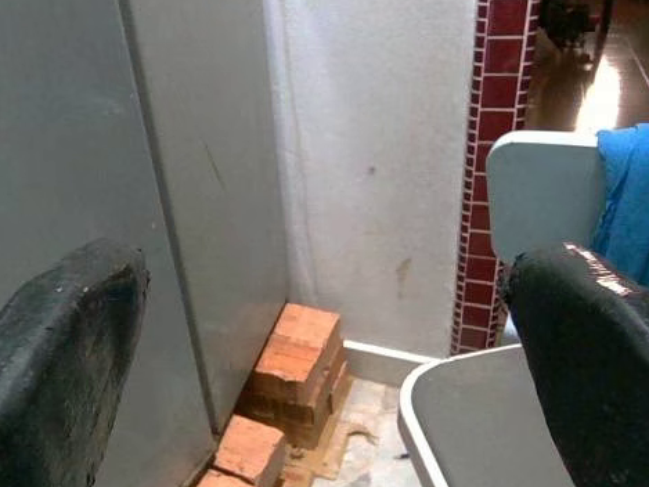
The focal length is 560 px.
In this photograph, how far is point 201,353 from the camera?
0.76 metres

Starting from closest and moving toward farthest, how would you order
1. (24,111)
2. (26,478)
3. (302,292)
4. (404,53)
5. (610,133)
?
(26,478) < (24,111) < (610,133) < (404,53) < (302,292)

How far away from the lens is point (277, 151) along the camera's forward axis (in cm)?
99.7

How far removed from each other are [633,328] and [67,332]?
0.230 feet

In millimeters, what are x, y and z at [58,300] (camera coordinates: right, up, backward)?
(-34, -7, -69)

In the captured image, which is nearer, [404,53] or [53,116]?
[53,116]

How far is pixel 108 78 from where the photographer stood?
0.52 meters

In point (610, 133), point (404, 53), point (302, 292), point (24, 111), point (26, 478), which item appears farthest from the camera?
point (302, 292)

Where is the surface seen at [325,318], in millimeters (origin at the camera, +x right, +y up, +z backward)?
(-1, -146, -1086)

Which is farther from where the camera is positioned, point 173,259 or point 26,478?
point 173,259

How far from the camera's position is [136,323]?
0.305 feet

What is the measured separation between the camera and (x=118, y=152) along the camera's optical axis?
1.793 ft

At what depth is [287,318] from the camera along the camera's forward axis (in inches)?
42.78

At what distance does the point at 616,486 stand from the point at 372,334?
43.14 inches

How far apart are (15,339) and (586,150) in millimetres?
648

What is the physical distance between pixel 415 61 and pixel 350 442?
70.3cm

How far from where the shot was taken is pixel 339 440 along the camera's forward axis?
1086 mm

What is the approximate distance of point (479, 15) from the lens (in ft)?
2.62

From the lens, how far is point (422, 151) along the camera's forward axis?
932 mm

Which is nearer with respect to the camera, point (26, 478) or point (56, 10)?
point (26, 478)

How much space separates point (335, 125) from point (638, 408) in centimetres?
91.4

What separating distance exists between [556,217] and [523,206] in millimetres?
39

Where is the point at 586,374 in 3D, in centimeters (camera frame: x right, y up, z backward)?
(3.6, -1.8, -8.0)
